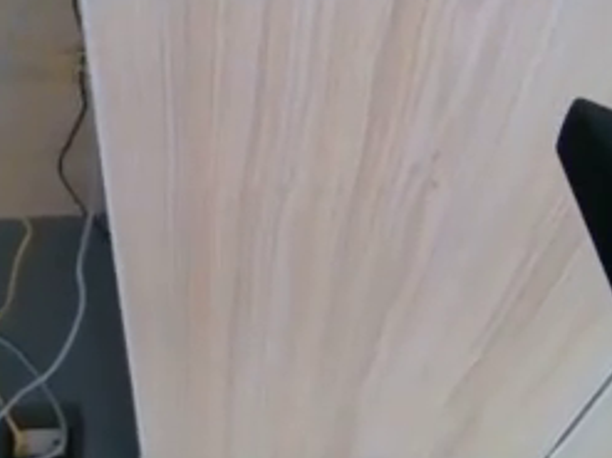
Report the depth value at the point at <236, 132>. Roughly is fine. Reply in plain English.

Roughly 0.51m.

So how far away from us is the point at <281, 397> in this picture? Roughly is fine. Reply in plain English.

The camera is 0.84m from the point at <281, 397>.

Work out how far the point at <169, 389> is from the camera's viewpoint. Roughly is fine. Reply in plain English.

I'd say 0.78m.

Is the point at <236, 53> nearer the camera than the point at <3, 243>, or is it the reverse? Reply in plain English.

Pretty sure it's the point at <236, 53>.

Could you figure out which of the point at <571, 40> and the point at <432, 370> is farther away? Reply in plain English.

The point at <432, 370> lies farther out.

